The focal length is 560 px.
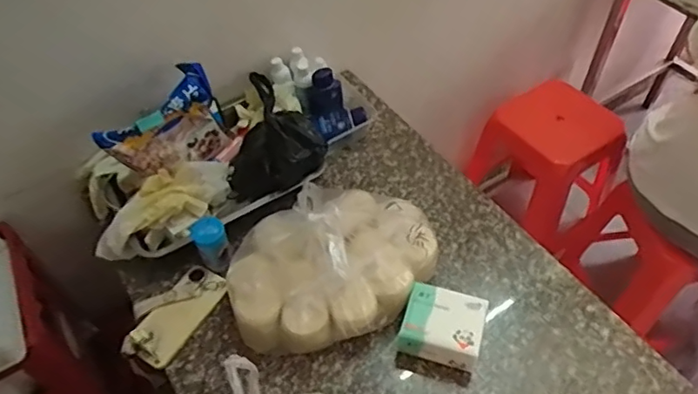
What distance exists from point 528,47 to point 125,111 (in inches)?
42.41

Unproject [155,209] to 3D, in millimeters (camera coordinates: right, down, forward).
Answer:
(-309, 20, 896)

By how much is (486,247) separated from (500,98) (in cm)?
87.4

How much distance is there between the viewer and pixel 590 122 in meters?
1.477

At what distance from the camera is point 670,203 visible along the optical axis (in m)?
1.165

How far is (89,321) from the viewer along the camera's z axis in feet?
3.676

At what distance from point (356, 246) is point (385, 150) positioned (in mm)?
292

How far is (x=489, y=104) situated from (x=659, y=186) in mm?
616

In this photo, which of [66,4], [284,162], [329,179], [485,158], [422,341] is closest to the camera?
[66,4]

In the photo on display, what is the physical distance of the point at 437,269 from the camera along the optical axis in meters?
0.907

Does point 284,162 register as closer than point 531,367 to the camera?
No

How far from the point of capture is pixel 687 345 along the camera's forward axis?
138.2 cm

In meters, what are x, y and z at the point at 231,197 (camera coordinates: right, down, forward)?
(-0.206, 0.001, 0.988)

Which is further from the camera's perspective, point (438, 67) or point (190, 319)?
point (438, 67)

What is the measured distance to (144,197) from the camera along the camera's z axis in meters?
0.924

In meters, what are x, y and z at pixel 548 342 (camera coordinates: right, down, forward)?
(0.291, 0.211, 0.817)

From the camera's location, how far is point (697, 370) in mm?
1414

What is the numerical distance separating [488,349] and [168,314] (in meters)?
0.481

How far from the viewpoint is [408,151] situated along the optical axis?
106.8 cm

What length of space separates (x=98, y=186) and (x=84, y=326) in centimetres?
28.8

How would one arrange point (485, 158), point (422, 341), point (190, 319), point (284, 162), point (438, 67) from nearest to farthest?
1. point (422, 341)
2. point (190, 319)
3. point (284, 162)
4. point (438, 67)
5. point (485, 158)

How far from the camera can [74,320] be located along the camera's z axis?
1.108 meters

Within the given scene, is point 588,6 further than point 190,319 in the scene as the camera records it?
Yes
